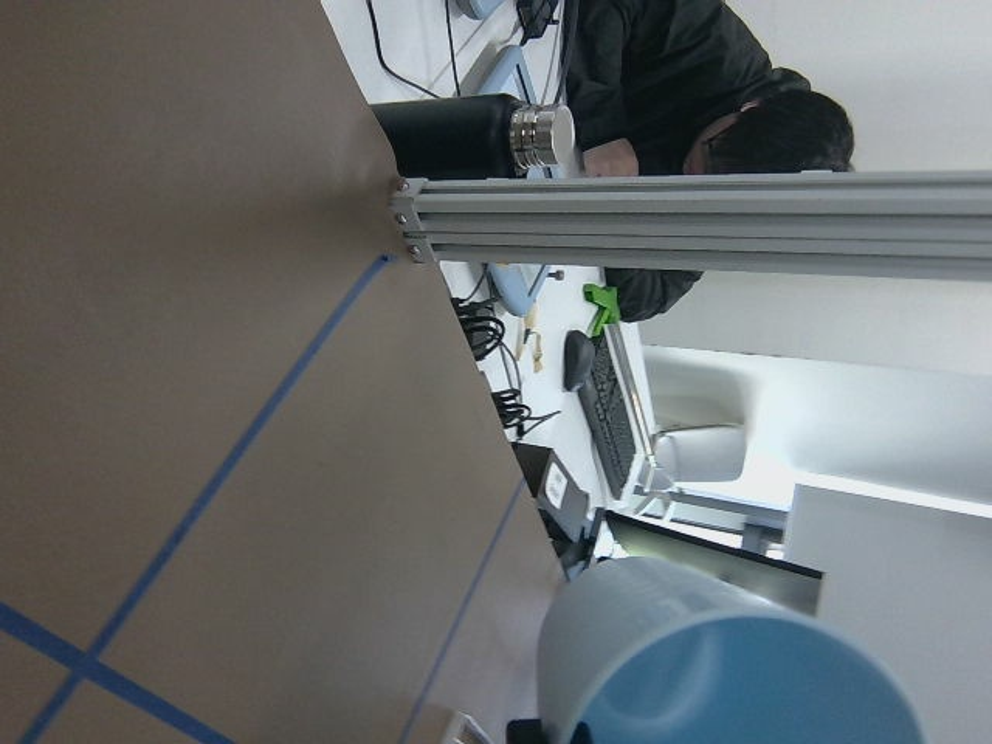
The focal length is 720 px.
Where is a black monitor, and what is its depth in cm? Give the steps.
Location: (791, 585)
Edges: (606, 523), (818, 594)
Size in the image = sqrt((818 - 606)**2 + (594 - 523)**2) = 224 px
Real size ~ 31.9 cm
Distance from the camera = focal length * real size / size in the image = 720 * 31.9 / 224 = 102.5 cm
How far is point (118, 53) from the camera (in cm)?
36.8
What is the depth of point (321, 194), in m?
0.511
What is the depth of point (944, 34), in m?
2.053
